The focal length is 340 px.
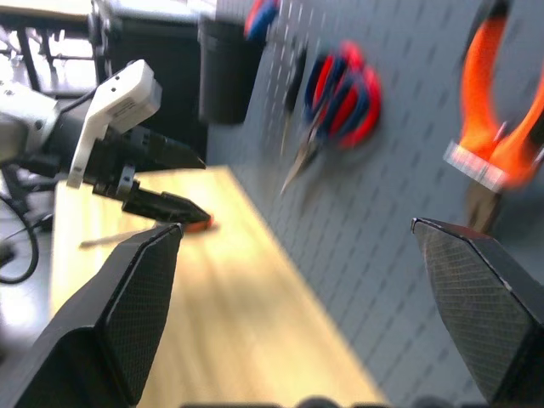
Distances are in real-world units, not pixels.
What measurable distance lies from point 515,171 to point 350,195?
164 mm

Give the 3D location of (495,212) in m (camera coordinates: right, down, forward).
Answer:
(0.135, 0.005, 0.194)

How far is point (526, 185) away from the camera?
189 mm

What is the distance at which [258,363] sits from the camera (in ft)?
1.094

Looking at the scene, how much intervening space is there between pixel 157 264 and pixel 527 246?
210 mm

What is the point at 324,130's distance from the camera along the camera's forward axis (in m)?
0.315

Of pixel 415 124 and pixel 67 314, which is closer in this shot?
pixel 67 314

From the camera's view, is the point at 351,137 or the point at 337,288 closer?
the point at 351,137

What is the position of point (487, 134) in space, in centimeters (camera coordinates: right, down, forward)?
(11.7, -3.7, 17.5)

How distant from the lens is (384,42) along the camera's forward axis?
262 mm

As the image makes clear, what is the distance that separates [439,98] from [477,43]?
6.7 centimetres

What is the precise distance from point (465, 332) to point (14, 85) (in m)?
0.325

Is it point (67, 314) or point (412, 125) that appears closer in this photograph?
point (67, 314)

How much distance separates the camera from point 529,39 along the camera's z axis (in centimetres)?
18.0

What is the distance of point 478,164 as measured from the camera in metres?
0.178

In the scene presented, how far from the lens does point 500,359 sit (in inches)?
2.65

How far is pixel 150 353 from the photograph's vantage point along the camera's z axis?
78 millimetres
